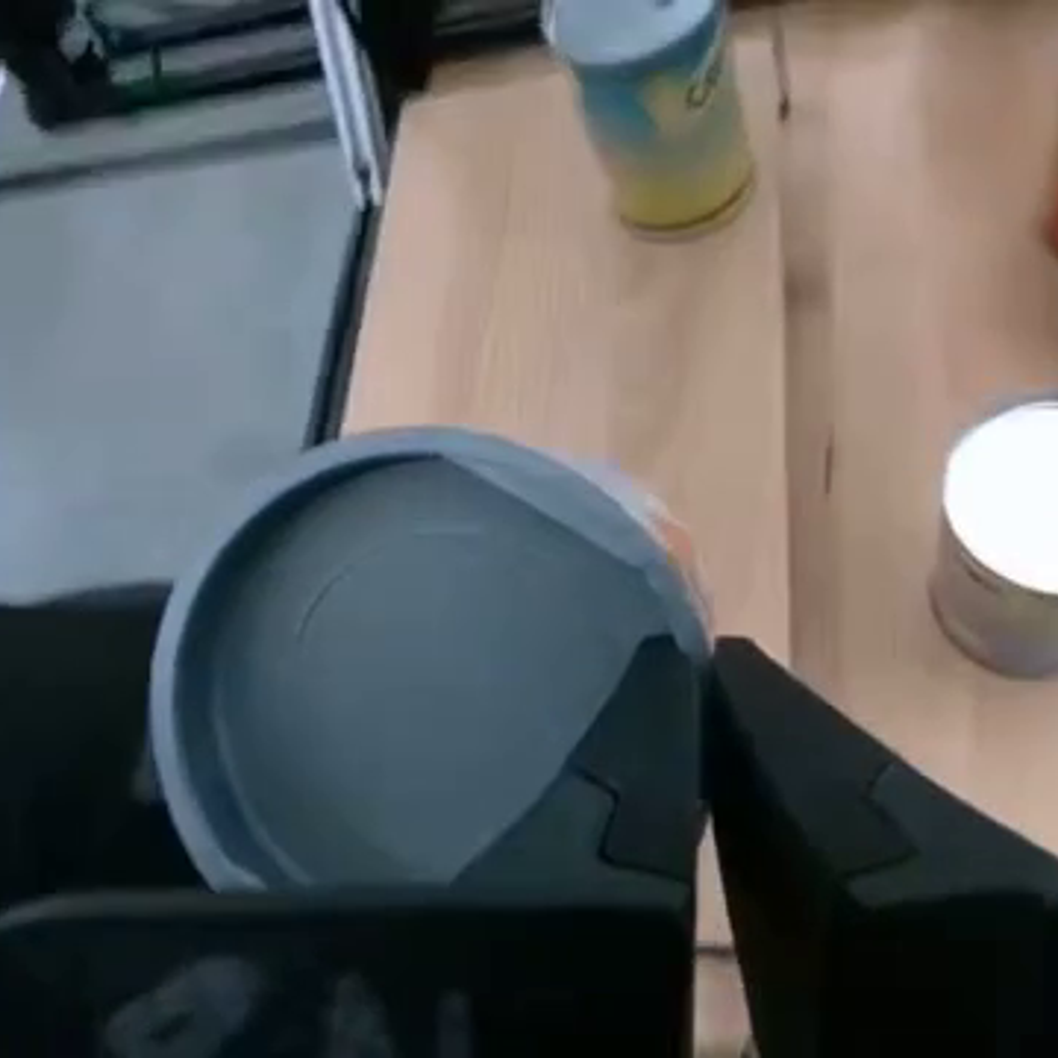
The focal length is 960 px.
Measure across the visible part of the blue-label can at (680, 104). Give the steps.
True span ~ 5.9 cm
Edges: (587, 123), (737, 94)
Span in pixels = sqrt((737 - 587)**2 + (123 - 94)**2) = 153 px
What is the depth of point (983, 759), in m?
0.344
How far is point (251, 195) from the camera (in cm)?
174.5
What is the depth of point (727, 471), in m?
0.365
